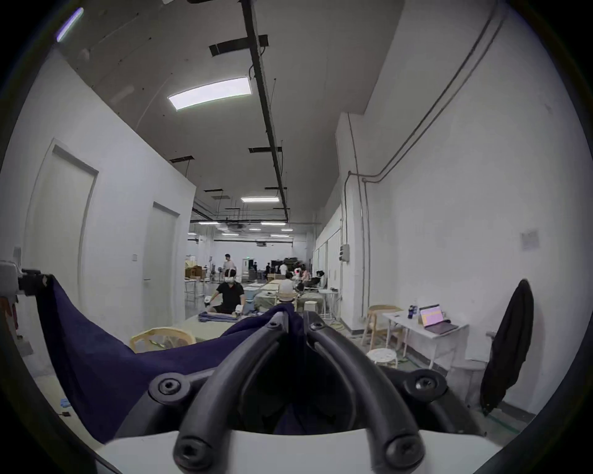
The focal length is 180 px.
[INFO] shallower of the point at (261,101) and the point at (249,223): point at (261,101)
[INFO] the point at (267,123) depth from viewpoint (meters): 2.6
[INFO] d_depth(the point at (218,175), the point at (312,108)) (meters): 3.2
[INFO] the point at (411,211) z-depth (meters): 2.3
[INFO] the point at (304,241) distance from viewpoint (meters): 8.0
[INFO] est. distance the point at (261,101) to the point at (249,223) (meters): 6.1
